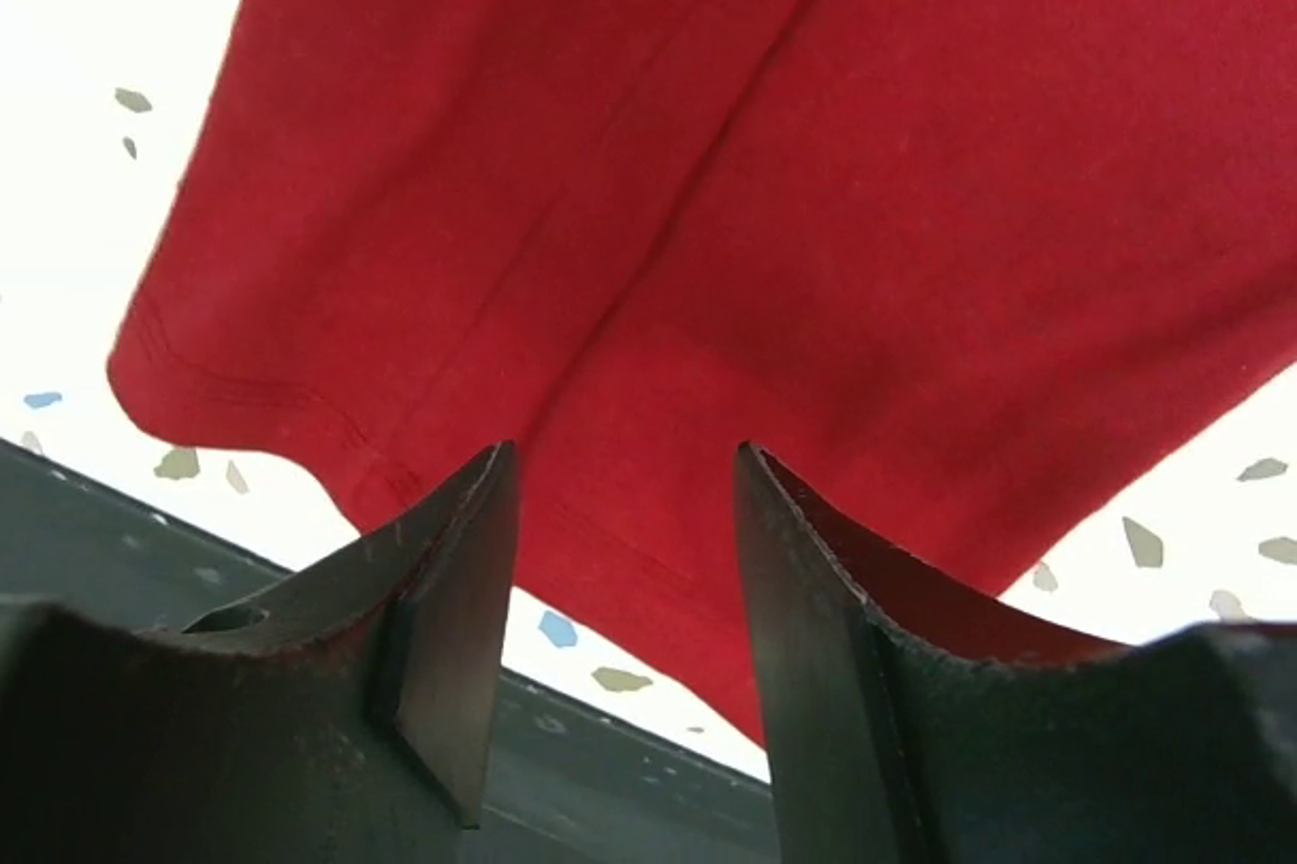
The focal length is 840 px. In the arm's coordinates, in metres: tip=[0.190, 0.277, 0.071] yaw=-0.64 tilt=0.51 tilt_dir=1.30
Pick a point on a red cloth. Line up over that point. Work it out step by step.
Red cloth: at (873, 158)
Where the gripper would land: (674, 347)
Offset right in the picture ≈ 0.042 m
Offset up in the picture ≈ 0.046 m
Picture right, in the arm's axes = (cos(yaw), sin(yaw)) = (cos(-0.64), sin(-0.64)) = (0.802, -0.597)
Picture up, in the arm's axes = (-sin(yaw), cos(yaw)) = (0.597, 0.802)
Move = offset right * picture right + offset up * picture up = 0.042 * (0.802, -0.597) + 0.046 * (0.597, 0.802) = (0.061, 0.012) m
New position = tip + move = (0.190, 0.277) + (0.061, 0.012) = (0.251, 0.289) m
Distance to move = sqrt(0.061^2 + 0.012^2) = 0.062 m
Lined up to begin with (within 0.02 m)? 0.062 >= 0.02, so no
